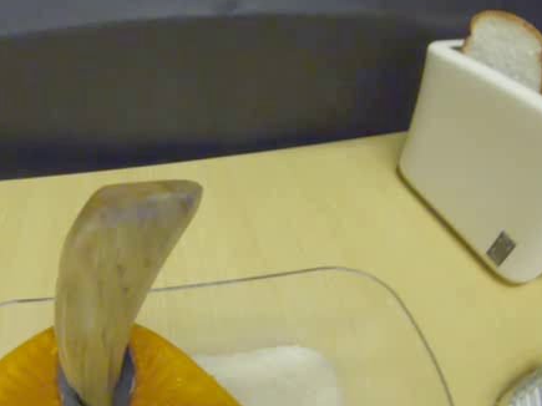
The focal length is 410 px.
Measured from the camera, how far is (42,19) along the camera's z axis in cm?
30.2

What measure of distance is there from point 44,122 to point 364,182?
0.355 metres

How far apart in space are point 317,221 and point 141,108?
0.716 ft

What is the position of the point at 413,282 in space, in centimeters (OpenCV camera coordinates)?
(12.5, 7.2, 32.4)

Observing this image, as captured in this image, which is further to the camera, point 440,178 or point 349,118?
point 349,118

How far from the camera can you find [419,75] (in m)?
0.444

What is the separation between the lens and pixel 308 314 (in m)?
0.289

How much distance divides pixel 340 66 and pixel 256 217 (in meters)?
0.198

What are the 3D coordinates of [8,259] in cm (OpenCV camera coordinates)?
(-21.2, 5.8, 28.6)

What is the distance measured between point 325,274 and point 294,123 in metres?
0.214

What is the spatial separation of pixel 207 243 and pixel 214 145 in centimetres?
16.3

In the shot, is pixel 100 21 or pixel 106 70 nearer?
pixel 100 21

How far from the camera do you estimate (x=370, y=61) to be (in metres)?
0.415

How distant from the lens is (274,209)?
1.268 ft

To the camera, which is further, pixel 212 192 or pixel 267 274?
pixel 212 192

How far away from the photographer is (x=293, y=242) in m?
0.352

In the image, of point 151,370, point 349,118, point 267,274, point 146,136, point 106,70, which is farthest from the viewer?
point 349,118

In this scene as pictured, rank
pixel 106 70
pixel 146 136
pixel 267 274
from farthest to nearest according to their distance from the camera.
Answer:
1. pixel 146 136
2. pixel 106 70
3. pixel 267 274

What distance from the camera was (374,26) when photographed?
0.380 metres

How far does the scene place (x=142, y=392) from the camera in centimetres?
9.3

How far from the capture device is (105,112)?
1.290ft

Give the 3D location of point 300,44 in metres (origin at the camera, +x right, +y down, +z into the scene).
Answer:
(0.041, -0.171, 0.381)

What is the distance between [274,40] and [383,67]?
133mm
